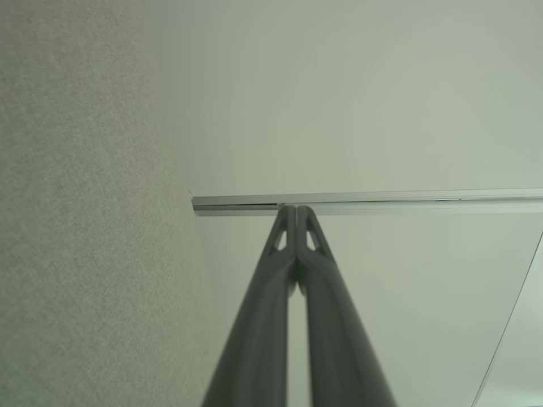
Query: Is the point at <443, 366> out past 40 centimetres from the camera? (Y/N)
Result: Y
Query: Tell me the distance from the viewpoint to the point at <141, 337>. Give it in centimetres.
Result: 27.5 centimetres
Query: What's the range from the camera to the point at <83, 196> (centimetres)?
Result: 21.4 centimetres
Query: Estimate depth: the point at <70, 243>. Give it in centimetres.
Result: 20.1 centimetres
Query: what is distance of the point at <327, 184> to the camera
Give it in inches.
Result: 28.3 inches
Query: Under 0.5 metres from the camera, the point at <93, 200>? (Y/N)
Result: Y
